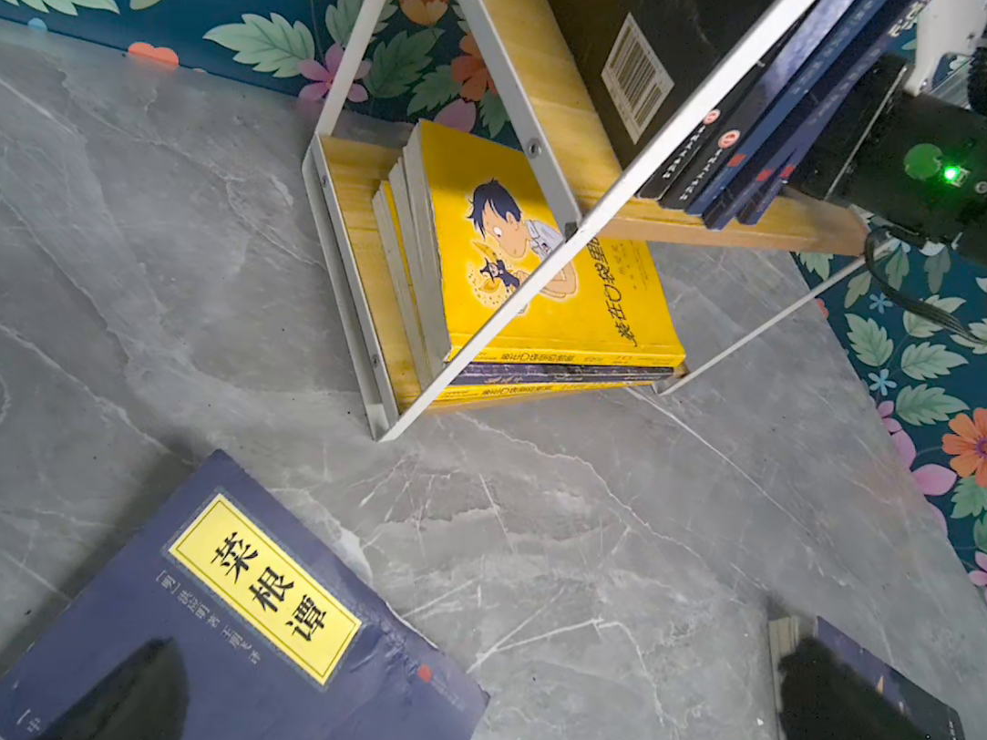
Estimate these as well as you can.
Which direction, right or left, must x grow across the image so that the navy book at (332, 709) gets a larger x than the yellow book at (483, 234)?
left
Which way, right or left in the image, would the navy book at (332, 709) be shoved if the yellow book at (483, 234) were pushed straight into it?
left
